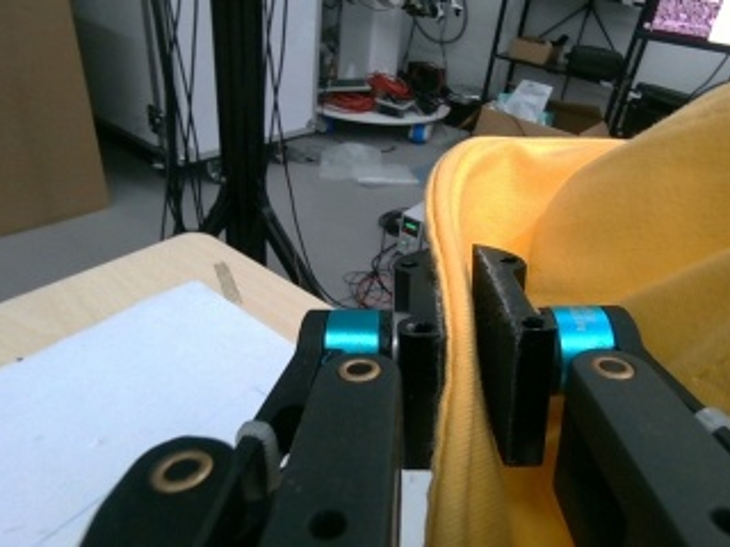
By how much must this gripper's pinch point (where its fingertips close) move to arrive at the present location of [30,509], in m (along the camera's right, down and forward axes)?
(-0.187, 0.114, 0.154)

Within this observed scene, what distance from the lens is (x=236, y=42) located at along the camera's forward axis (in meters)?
1.08

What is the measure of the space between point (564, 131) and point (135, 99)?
186.6cm

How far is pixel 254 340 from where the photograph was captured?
1.246 ft

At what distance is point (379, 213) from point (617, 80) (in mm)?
1434

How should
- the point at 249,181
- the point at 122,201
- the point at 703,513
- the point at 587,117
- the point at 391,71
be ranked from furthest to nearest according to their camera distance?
the point at 391,71 → the point at 587,117 → the point at 122,201 → the point at 249,181 → the point at 703,513

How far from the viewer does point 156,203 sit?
1.88m

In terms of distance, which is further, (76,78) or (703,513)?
(76,78)

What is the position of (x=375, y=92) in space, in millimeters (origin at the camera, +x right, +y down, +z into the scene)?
(59, -968, 2645)

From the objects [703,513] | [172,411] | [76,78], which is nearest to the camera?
[703,513]

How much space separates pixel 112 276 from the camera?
46.0 cm

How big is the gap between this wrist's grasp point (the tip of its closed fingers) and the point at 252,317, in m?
0.31

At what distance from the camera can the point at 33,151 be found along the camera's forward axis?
1.58 m

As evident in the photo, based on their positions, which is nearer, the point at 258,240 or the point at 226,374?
the point at 226,374

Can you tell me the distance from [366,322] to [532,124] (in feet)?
7.79

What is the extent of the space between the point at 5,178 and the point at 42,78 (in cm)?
31.8

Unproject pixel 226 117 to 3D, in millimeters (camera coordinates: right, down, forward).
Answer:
(-315, -360, 1168)

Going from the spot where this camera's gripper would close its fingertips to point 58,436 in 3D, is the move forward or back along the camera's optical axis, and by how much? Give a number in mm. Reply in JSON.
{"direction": "forward", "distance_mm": 189}

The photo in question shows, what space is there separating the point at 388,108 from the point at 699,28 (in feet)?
5.30

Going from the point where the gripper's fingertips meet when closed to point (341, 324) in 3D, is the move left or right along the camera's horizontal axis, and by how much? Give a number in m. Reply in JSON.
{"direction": "left", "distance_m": 0.022}

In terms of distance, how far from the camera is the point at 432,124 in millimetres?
2837

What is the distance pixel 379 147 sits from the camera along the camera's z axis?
8.500 ft

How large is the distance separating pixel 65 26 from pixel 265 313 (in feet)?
4.95

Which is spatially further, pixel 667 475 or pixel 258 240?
pixel 258 240

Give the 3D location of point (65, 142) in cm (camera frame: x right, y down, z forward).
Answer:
(-94.2, -41.4, 163.4)

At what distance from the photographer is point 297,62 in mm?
2130

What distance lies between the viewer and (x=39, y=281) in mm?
1459
